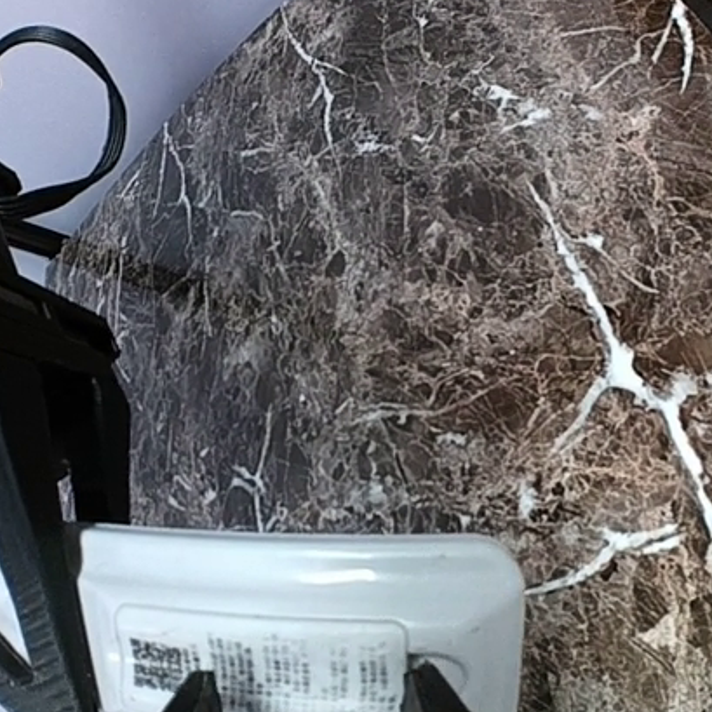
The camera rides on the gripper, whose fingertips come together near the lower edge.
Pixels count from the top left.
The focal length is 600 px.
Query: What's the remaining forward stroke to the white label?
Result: 6 millimeters.
